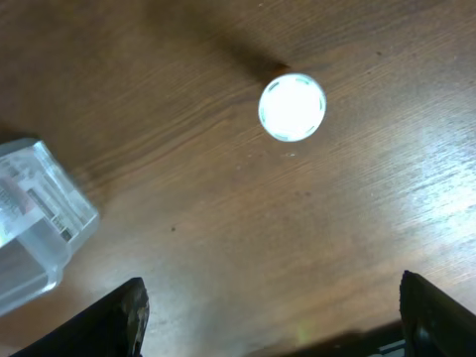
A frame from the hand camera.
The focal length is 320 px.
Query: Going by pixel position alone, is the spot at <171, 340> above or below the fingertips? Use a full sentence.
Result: In the frame, the spot at <171, 340> is below the fingertips.
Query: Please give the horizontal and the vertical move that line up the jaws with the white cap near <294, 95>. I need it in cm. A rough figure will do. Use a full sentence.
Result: In the wrist camera view, aligning the jaws with the white cap near <294, 95> takes a move of 2 centimeters to the right and 4 centimeters up.
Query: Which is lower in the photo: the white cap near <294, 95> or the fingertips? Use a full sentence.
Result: In the photo, the fingertips appear lower than the white cap near <294, 95>.
